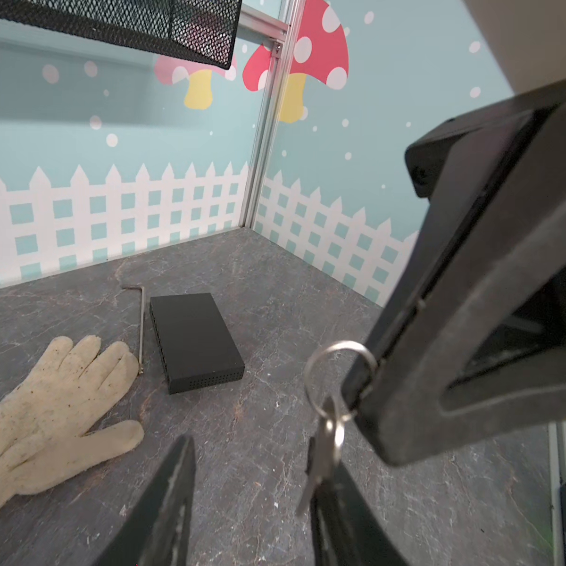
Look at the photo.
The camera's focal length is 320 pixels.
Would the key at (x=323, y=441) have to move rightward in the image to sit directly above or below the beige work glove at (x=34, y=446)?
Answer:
no
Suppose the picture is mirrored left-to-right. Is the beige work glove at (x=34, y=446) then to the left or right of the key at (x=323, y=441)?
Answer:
right
